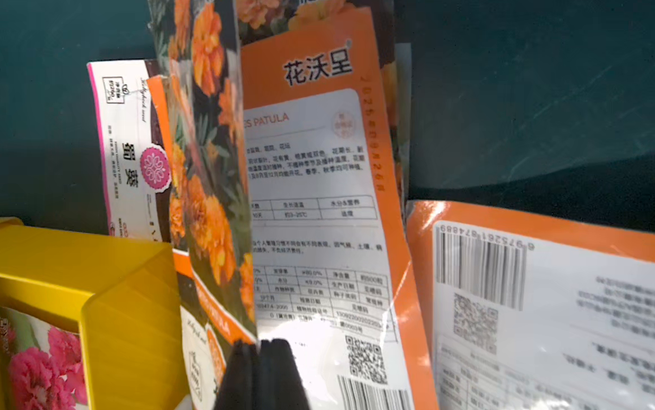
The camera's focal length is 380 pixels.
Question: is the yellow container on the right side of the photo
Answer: No, it's on the left side.

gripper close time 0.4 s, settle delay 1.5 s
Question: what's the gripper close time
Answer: 0.4 s

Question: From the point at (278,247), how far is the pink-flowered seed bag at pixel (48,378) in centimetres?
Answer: approximately 22.8 cm

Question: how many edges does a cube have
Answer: A cube has 12 edges.

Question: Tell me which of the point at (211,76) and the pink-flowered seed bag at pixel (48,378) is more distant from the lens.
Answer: the pink-flowered seed bag at pixel (48,378)

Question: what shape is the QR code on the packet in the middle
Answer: square

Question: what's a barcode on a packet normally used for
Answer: It's scanned to identify the product, for example at a checkout.

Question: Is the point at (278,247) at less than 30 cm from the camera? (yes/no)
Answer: yes

